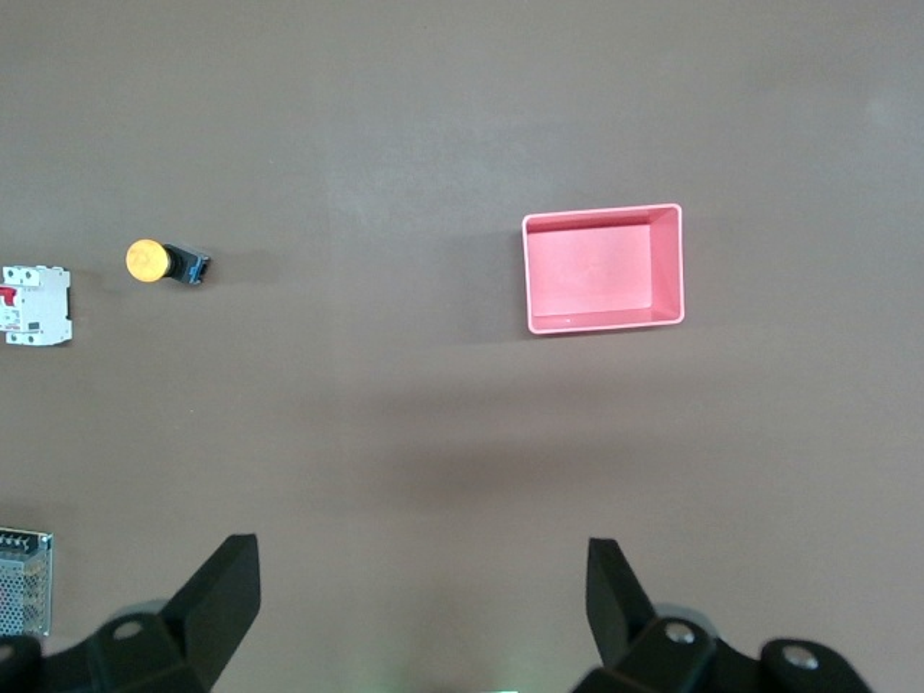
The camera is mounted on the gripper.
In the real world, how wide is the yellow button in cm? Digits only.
4
